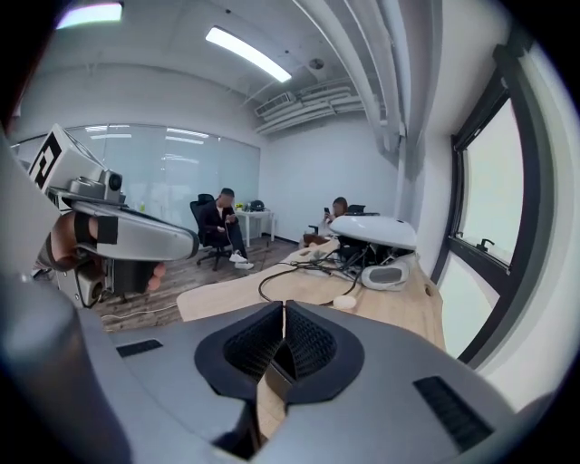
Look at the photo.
- 3D dist the surface at (246,148) to the surface at (161,259): 359 cm.
- more remote of the surface at (269,211) and the surface at (161,259): The surface at (269,211).
- depth reading for the surface at (246,148): 287 cm.
- z offset the surface at (296,177) from the surface at (311,266): 219 cm.
